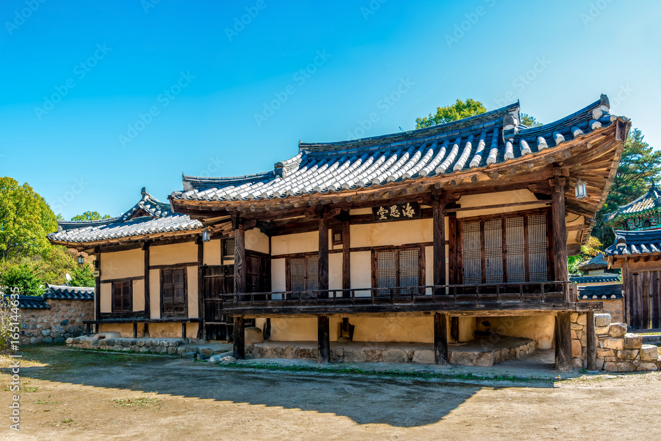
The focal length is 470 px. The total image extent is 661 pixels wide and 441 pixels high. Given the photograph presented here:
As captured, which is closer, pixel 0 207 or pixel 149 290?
pixel 149 290

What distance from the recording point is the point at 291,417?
730cm

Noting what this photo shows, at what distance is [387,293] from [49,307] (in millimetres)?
16233

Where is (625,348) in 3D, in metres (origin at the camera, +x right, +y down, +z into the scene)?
(6.24, 2.71, 9.94)

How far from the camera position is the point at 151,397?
902cm

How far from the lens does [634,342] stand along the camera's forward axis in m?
9.91

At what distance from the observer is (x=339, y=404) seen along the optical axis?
8023 millimetres

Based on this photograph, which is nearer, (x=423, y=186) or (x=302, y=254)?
(x=423, y=186)

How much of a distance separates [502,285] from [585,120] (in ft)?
13.5

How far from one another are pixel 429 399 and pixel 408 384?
52.7 inches

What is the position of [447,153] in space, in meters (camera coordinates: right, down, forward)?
(3.24, -1.85, 13.00)

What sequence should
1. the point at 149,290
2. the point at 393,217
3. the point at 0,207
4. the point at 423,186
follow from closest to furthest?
the point at 423,186, the point at 393,217, the point at 149,290, the point at 0,207

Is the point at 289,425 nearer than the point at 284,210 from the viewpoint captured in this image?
Yes

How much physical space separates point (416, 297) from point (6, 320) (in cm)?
1340

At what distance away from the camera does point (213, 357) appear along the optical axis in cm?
1353

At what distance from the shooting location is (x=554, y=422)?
21.8 ft

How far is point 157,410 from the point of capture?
26.0 feet

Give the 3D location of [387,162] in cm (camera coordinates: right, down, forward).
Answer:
(163, -168, 1359)

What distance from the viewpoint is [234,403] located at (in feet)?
27.3

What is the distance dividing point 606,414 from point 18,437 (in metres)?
8.39

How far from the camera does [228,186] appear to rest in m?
14.0

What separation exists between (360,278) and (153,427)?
23.9 feet

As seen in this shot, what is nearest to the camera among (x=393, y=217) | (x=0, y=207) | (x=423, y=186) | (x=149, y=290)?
(x=423, y=186)
